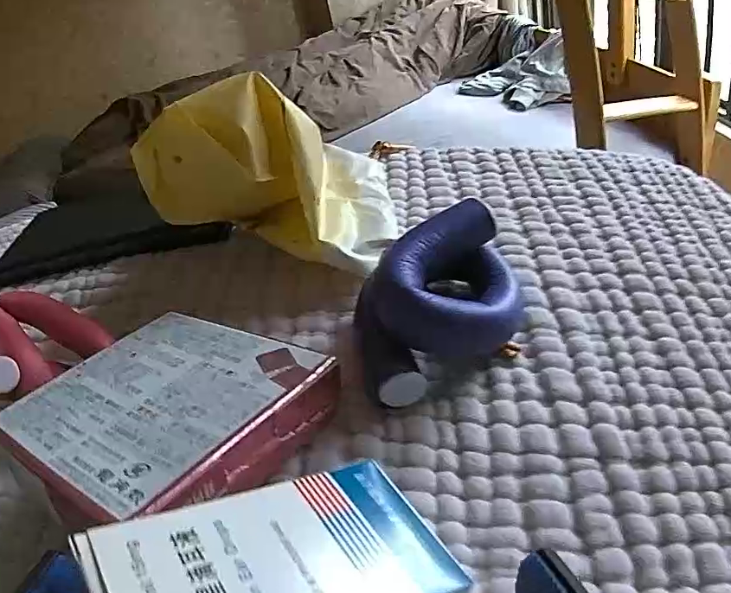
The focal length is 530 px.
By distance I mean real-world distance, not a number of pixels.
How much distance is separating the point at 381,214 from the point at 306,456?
0.380 ft

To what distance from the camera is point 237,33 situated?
2167mm

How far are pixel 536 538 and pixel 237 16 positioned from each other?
246.9 centimetres

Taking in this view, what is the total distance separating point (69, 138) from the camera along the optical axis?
1.760 meters

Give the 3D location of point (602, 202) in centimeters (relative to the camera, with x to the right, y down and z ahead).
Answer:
(12.2, -5.3, 25.6)

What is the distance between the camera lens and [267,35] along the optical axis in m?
2.243

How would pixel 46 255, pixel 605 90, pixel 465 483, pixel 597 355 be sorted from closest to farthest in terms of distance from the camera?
1. pixel 465 483
2. pixel 597 355
3. pixel 46 255
4. pixel 605 90

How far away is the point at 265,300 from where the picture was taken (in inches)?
8.79

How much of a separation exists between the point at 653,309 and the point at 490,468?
102 millimetres

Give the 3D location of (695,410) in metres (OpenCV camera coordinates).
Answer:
(0.113, 0.031, 0.154)

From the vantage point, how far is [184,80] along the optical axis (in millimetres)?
1803

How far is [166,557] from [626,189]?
27.7cm

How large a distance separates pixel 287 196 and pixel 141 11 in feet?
7.356

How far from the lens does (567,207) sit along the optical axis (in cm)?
25.5

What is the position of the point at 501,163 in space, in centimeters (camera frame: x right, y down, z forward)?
(7.8, -7.9, 29.8)

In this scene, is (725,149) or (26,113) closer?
(725,149)

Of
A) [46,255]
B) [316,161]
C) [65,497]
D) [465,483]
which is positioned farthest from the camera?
[46,255]

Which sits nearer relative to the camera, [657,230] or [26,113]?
[657,230]

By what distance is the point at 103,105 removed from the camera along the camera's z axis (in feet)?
6.623

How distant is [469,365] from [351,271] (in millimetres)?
62

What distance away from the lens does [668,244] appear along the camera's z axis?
227 mm

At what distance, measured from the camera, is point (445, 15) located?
1795mm

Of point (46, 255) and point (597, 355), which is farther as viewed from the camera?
point (46, 255)
